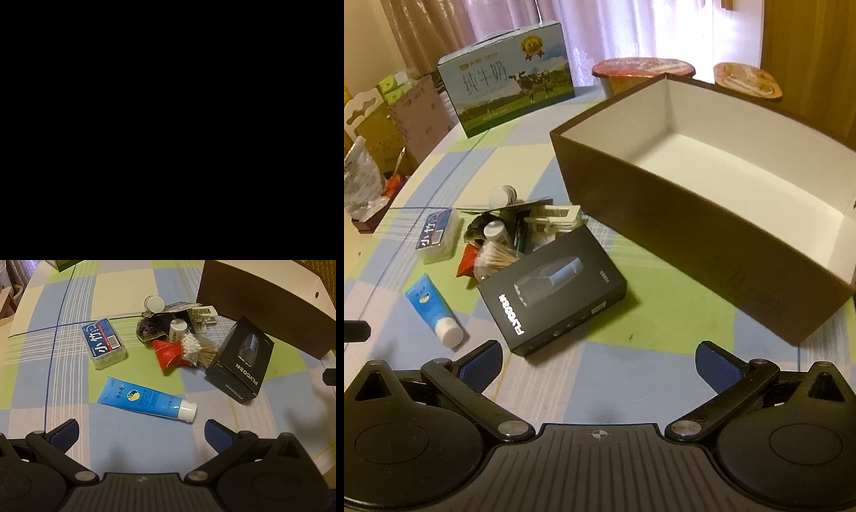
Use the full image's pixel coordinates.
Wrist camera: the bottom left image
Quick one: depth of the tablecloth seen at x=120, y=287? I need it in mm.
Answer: 414
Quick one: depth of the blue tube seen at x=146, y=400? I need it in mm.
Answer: 262
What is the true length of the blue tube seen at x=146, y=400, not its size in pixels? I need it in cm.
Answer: 13.7
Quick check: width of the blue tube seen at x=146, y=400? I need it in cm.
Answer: 3.6
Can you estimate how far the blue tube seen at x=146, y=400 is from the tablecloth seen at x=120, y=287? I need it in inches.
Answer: 11.3
